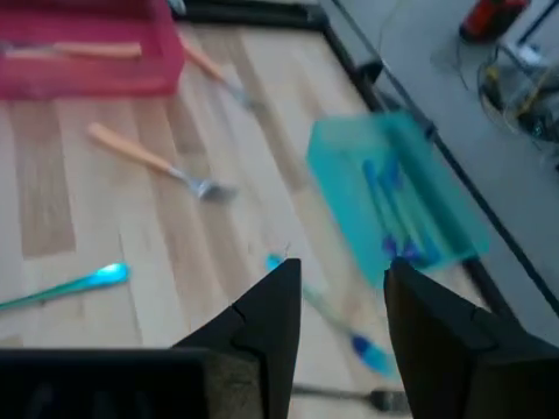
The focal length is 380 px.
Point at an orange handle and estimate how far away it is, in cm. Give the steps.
Position in the image: (107, 137)
Edge pixels: (88, 127), (171, 171)
Span in pixels = √((171 - 88)² + (171 - 127)²) = 94 px
Real span ≈ 11.3 cm
Depth = focal length × real span / span in pixels = 380 × 11.3 / 94 = 45.7 cm
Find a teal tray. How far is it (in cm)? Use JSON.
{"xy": [425, 215], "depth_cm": 61.3}
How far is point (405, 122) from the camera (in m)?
0.630
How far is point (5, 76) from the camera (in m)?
0.437
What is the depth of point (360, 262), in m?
0.494
